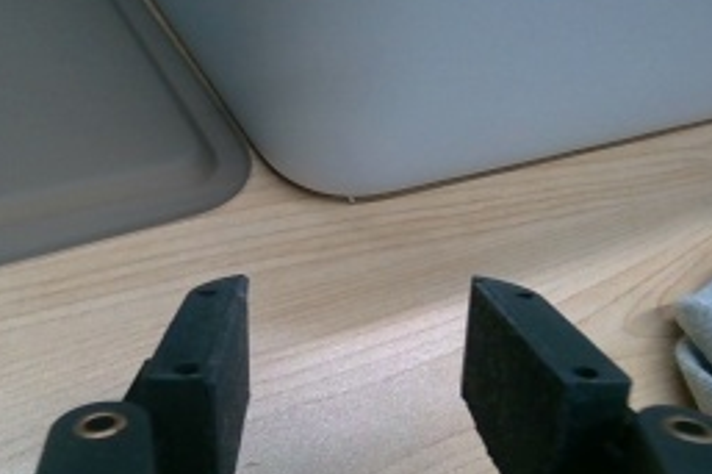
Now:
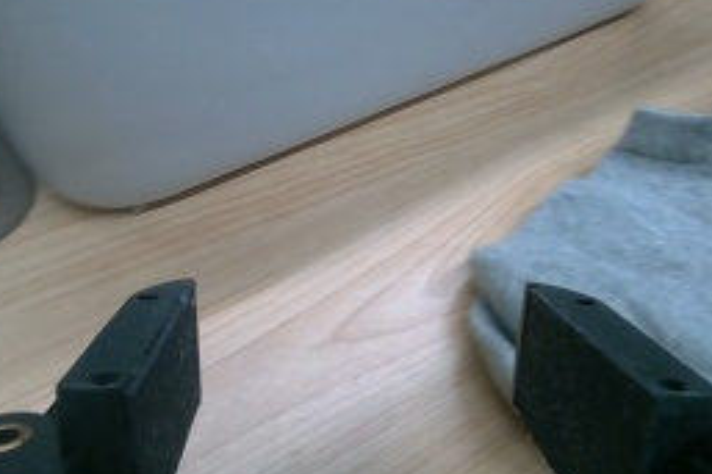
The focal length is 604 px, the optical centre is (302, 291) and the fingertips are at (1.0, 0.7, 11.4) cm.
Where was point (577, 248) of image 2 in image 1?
out of view
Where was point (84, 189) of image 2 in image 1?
[314, 171]
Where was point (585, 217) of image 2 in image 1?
out of view
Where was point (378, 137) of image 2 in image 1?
[562, 175]
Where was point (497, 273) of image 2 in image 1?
out of view
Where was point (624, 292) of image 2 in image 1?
out of view
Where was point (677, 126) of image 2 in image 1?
out of view
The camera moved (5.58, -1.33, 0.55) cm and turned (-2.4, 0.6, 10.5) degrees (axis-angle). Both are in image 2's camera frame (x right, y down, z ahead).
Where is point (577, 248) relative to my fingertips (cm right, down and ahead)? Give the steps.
In image 1: out of view, so can't triangulate
Depth ≈ 16.7 cm
Right of the camera = (x − centre x) × depth ÷ focal length = (577 − 302) × 16.7 ÷ 604 = 7.6 cm
Down from the camera = (y − centre y) × depth ÷ focal length = (248 − 291) × 16.7 ÷ 604 = -1.2 cm
Offset = (right, down, depth) − fingertips = (7.6, -1.2, 16.7) − (1.0, 0.7, 11.4) = (6.6, -1.9, 5.3) cm
Is that point where the fingertips would close? no
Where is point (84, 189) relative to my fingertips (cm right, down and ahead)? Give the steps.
In image 1: (314, 171)
Lens distortion: small
Corrected for the turn = (314, 171) rotated by (2.4, -0.6, -10.5) degrees = (283, 145)
Disparity in x = 283 − 84 = 199 px
Pixels from centre = 283 − 302 = -19 px
Depth = (focal length × move right − pixels from centre × move ahead) ÷ disparity = (604 × 5.58 − (-19) × 0.55) ÷ 199 = (3370.32 − (-10.45)) ÷ 199 = 3380.77 ÷ 199 = 17.0 cm
Right of the camera = (x − centre x) × depth ÷ focal length = (84 − 302) × 17.0 ÷ 604 = -6.1 cm
Down from the camera = (y − centre y) × depth ÷ focal length = (189 − 291) × 17.0 ÷ 604 = -2.9 cm
Offset = (right, down, depth) − fingertips = (-6.1, -2.9, 17.0) − (1.0, 0.7, 11.4) = (-7.1, -3.6, 5.6) cm
Is that point where the fingertips would close? no
